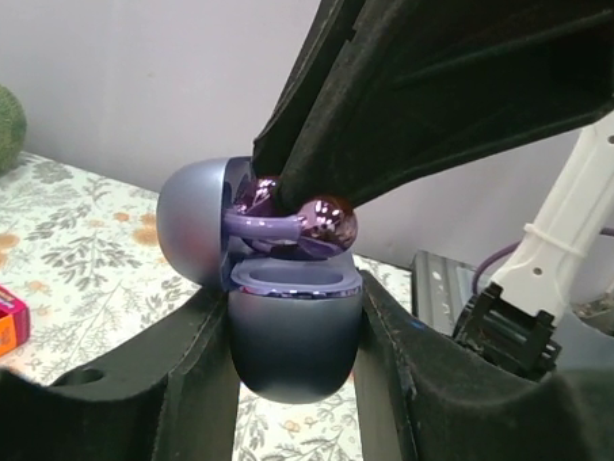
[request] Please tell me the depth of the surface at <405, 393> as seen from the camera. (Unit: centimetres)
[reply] about 7.1 cm
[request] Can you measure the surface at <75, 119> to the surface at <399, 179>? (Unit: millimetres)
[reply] about 776 mm
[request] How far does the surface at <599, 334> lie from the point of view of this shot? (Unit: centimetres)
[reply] about 75.1 cm
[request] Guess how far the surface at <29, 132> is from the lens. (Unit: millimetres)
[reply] about 809 mm
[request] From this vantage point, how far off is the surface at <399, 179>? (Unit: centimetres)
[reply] about 12.3 cm
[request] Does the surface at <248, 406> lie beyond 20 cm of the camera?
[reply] yep
